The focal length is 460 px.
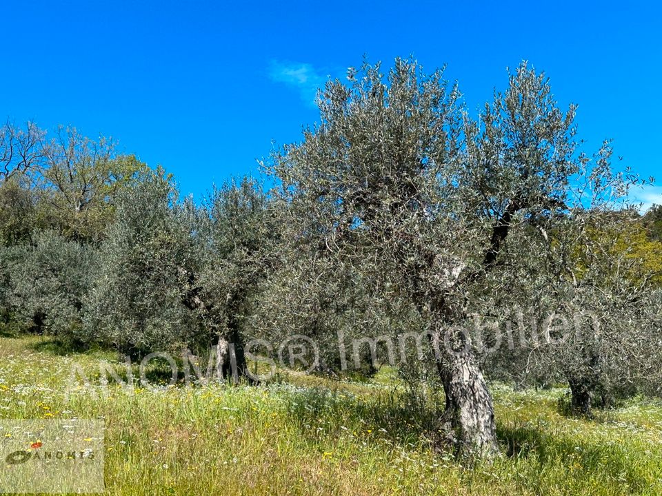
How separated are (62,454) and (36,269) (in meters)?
30.9

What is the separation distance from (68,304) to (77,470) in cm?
2954

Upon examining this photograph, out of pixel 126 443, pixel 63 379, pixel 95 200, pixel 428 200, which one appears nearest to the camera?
pixel 126 443

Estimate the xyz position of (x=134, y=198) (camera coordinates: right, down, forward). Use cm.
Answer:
(-696, -174, 1641)

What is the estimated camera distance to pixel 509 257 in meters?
8.06

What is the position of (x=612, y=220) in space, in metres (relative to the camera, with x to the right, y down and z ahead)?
(4.57, -0.45, 7.52)

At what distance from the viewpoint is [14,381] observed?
1180 cm

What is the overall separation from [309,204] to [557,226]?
421cm

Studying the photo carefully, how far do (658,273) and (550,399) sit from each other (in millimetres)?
19350

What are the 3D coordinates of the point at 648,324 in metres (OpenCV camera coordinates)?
(4.82, 1.16, 7.05)

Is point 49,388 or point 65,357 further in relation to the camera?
point 65,357

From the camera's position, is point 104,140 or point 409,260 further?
point 104,140

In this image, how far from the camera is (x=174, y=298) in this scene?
16.5 meters

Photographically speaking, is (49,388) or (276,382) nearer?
(49,388)

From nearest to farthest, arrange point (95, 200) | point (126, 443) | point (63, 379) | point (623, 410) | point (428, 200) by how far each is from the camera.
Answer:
point (126, 443) < point (428, 200) < point (63, 379) < point (623, 410) < point (95, 200)

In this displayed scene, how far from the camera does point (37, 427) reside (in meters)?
6.25

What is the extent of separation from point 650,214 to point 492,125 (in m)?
3.10

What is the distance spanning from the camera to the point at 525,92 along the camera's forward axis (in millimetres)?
8430

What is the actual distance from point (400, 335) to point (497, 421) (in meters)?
4.32

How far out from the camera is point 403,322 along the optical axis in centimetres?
862

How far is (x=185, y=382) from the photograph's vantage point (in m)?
16.5

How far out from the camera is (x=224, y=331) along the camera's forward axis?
16797 mm

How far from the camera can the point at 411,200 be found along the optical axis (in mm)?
8297
